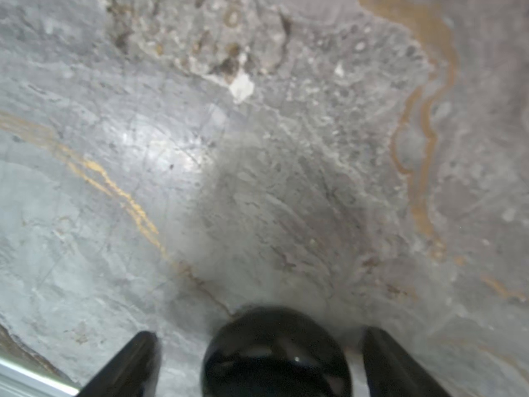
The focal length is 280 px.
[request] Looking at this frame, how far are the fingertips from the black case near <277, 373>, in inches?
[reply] About 0.4 in from the black case near <277, 373>.
